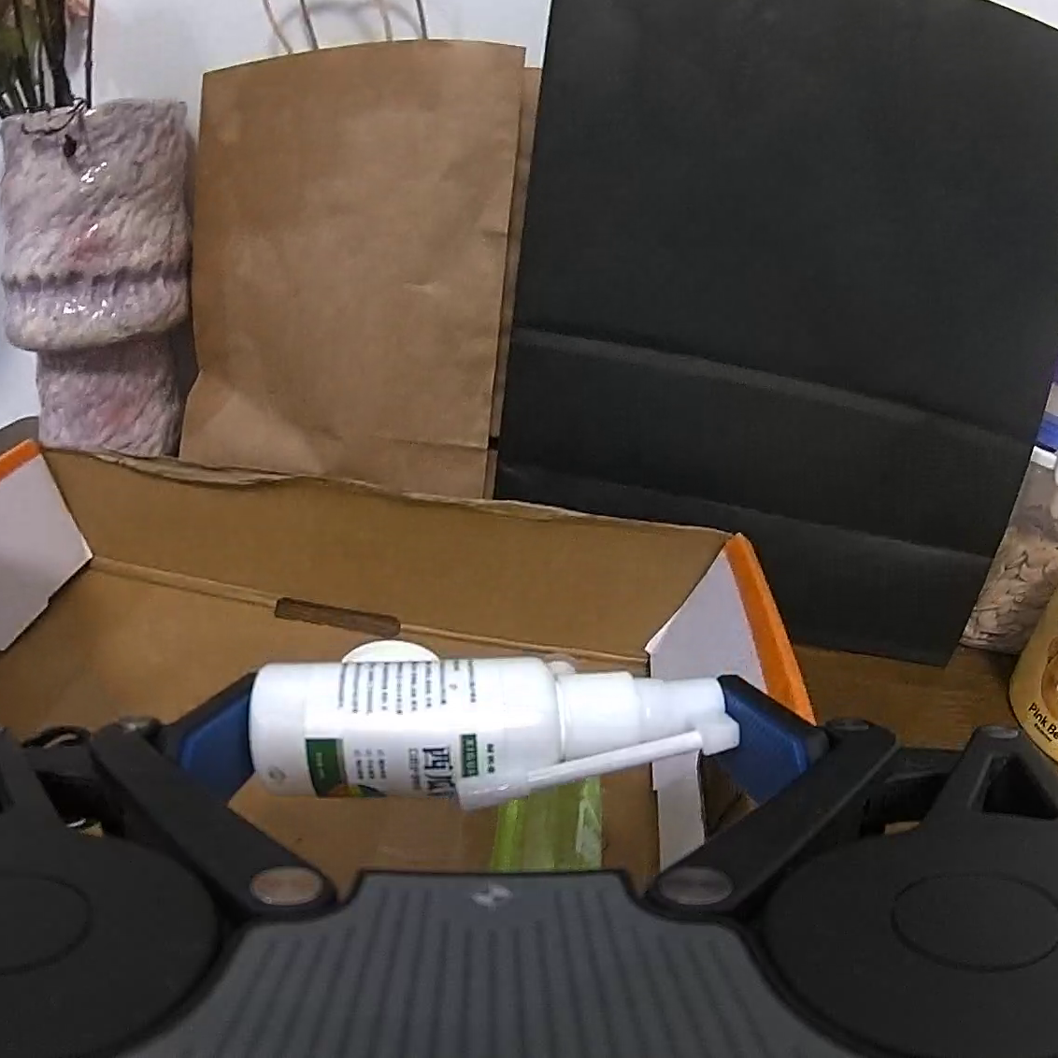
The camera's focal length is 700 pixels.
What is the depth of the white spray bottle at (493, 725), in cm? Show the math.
Actual size ≈ 2.6 cm
Opposite edges: (488, 806), (499, 658)
Size in the image = √((499 − 488)² + (806 − 658)²) = 148 px
Distance = focal length × actual size ÷ size in the image = 700 × 2.6 ÷ 148 = 12.3 cm
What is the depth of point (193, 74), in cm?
36.2
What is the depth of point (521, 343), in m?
0.292
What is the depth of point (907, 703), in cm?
27.6
